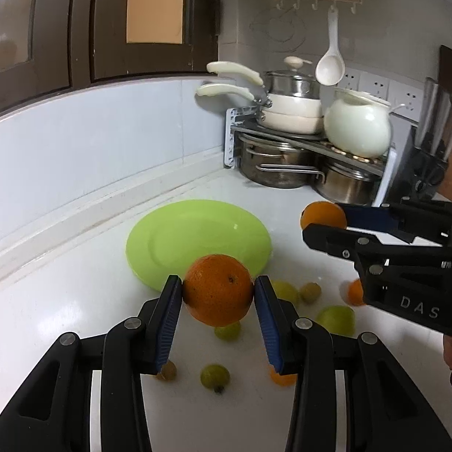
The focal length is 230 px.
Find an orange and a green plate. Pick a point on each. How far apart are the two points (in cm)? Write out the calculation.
Orange: pixel (217, 295), depth ≈ 10.9 cm
Green plate: pixel (178, 233), depth ≈ 37.6 cm
Offset in the image plane ≈ 6.8 cm
Depth offset = 37.6 - 10.9 = 26.7 cm
Total distance = √(offset in the image plane² + depth offset²) = √(6.8² + 26.7²) = 27.6 cm
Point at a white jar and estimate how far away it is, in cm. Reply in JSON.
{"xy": [358, 127], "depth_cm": 33.6}
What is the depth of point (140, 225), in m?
0.369
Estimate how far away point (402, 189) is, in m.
0.342
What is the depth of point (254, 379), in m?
0.191
